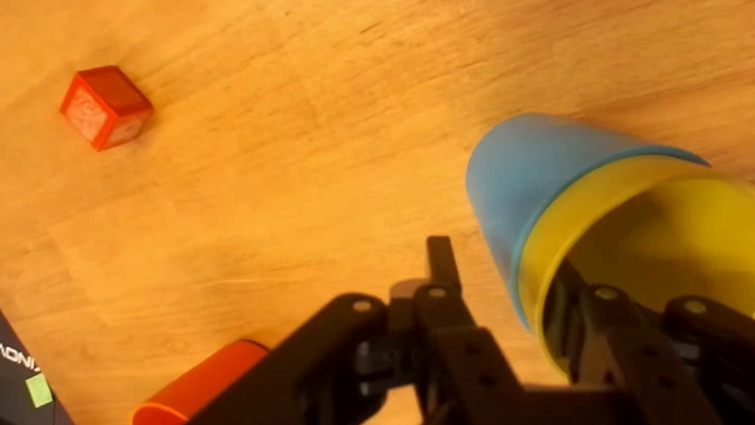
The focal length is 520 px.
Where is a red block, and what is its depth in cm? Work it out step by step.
Location: (106, 107)
Edges: (79, 130), (131, 81)
Apparent size = √((131 - 79)² + (130 - 81)²) = 71 px
Real size ≈ 4.4 cm
Distance = focal length · real size / apparent size = 520 · 4.4 / 71 = 32.2 cm
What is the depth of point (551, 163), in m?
0.16
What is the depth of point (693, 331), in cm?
11.5
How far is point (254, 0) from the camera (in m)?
0.28
